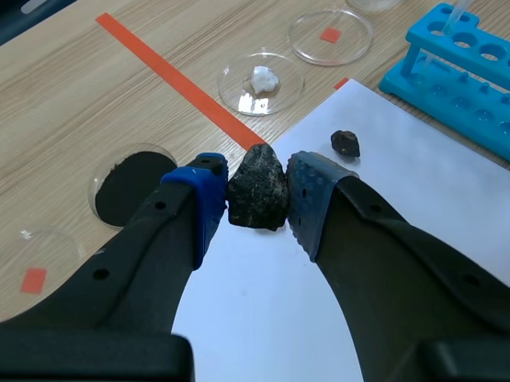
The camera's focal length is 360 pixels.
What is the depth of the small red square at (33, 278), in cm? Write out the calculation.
True size ≈ 2.1 cm
Opposite edges: (30, 293), (36, 268)
Size in pixels = √((36 - 30)² + (293 - 268)²) = 26 px
Depth = focal length × true size / size in pixels = 360 × 2.1 / 26 = 29.1 cm
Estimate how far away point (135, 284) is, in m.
0.076
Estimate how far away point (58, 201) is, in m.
0.349
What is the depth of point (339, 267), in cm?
11.2
